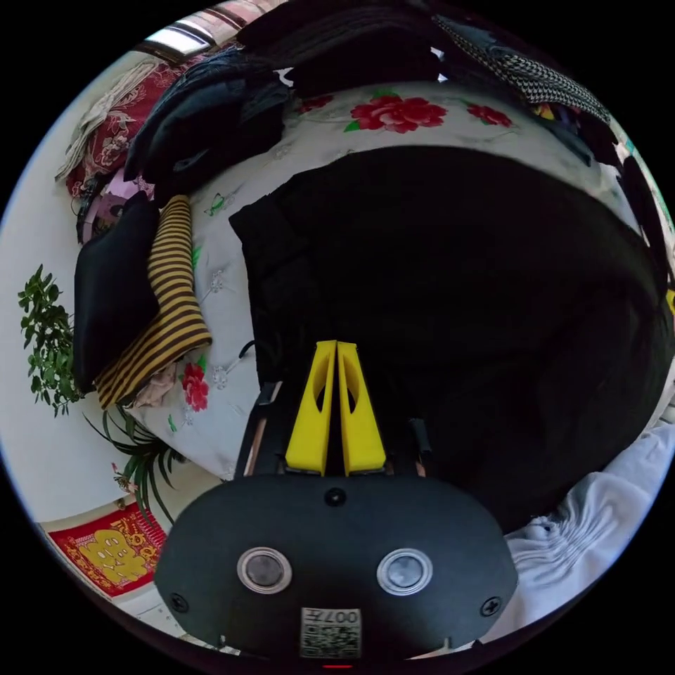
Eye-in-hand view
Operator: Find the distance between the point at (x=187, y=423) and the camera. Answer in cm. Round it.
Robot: It's 28 cm away.
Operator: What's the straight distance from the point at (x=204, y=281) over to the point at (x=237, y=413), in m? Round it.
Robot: Estimated: 0.22 m.
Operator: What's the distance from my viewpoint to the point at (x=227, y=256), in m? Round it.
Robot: The camera is 0.25 m from the point at (x=227, y=256).
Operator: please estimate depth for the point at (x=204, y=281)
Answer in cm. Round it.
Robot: It's about 27 cm away.
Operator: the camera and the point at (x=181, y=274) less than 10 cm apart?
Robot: no
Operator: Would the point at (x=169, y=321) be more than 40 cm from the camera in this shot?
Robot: no
